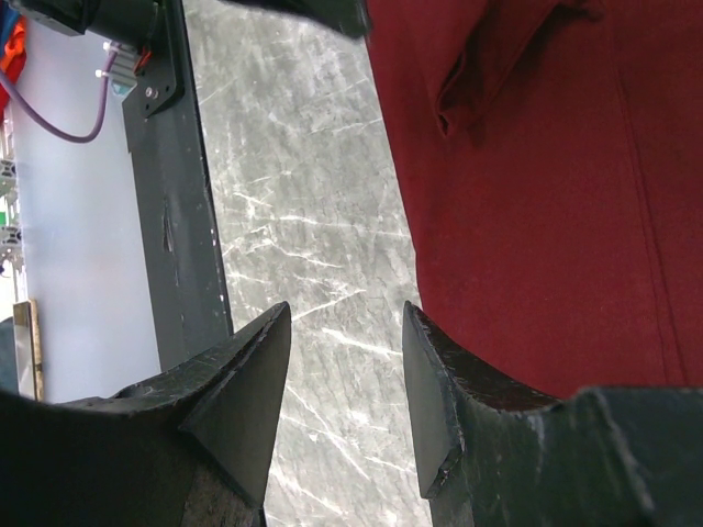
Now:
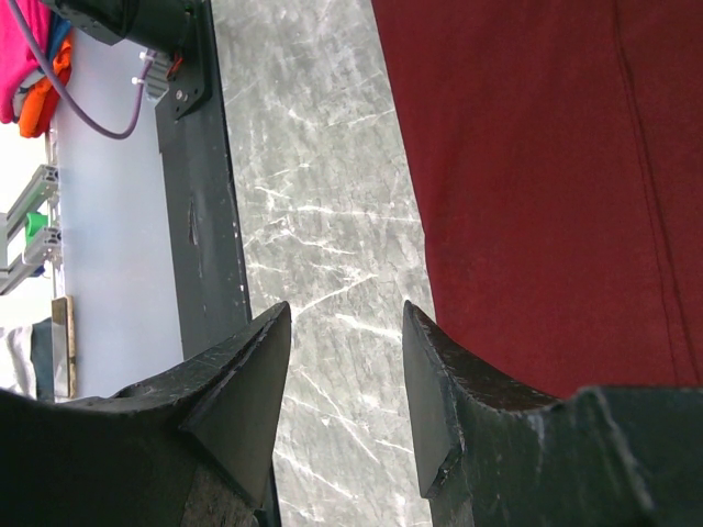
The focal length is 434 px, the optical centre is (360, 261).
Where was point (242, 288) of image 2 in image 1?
[222, 298]
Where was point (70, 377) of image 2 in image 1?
[37, 384]
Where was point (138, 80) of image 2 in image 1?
[103, 73]
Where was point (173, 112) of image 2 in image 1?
[142, 110]
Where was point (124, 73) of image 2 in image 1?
[86, 66]
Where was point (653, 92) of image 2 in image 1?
[650, 116]
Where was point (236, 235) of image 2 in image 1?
[214, 243]
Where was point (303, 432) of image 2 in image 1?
[290, 447]
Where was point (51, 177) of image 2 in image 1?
[7, 172]
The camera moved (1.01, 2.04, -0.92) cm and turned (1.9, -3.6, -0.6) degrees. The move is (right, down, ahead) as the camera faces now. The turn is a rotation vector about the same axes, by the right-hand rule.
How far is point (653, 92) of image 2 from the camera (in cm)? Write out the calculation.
In image 1: (650, 116)
Lens distortion: small
With the camera's turn undone = (650, 116) rotated by (-1.9, 3.6, 0.6) degrees = (689, 129)
Shift in y = 129 - 92 = 37 px
Pixels from centre = 129 - 261 = -132 px
Depth = (focal length × move down - pixels from centre × move ahead) / shift = (434 × 2.04 - (-132) × (-0.92)) / 37 = (885.36 - 121.44) / 37 = 763.92 / 37 = 20.6 cm
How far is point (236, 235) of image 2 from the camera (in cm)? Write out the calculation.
In image 1: (214, 243)
Lens distortion: small
With the camera's turn undone = (214, 243) rotated by (-1.9, 3.6, 0.6) degrees = (244, 256)
Shift in y = 256 - 235 = 21 px
Pixels from centre = 256 - 261 = -5 px
Depth = (focal length × move down - pixels from centre × move ahead) / shift = (434 × 2.04 - (-5) × (-0.92)) / 21 = (885.36 - 4.6) / 21 = 880.76 / 21 = 41.9 cm
